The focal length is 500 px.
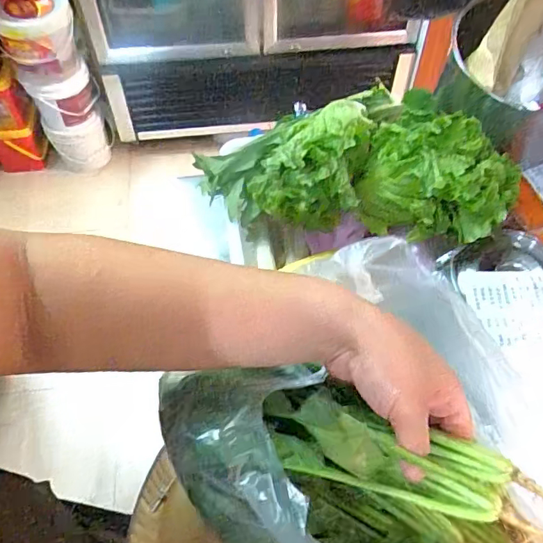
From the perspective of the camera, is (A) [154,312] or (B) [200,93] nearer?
(A) [154,312]

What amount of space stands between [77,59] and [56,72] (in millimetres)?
99

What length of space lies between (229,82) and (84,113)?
1.737 feet

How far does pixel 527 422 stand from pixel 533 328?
9.9cm

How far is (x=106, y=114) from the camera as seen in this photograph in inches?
71.66

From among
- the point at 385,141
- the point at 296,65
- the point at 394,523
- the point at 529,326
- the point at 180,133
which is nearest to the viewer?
the point at 394,523

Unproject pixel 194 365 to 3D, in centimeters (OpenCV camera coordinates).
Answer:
(-5.3, 6.4, 34.1)

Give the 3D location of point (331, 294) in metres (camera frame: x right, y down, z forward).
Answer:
(0.039, 0.015, 0.323)

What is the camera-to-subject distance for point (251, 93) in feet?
5.96

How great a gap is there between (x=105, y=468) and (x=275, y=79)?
1.38 meters

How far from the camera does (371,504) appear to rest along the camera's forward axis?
422mm

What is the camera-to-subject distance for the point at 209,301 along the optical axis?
31.6cm

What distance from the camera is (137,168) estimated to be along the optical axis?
6.550ft

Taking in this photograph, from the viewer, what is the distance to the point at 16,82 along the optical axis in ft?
5.16

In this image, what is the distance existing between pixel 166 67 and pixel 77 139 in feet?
1.36

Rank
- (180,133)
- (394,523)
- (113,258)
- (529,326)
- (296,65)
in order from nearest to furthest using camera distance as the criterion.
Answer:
(113,258)
(394,523)
(529,326)
(296,65)
(180,133)

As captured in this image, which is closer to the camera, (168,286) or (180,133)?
(168,286)

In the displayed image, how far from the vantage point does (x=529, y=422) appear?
512mm

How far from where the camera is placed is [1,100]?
164.9cm

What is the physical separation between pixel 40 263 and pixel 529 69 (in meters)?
0.55

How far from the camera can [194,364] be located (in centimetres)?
34.0

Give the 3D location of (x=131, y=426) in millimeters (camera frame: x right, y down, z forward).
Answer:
(-421, 465, 1496)

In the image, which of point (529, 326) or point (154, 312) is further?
point (529, 326)
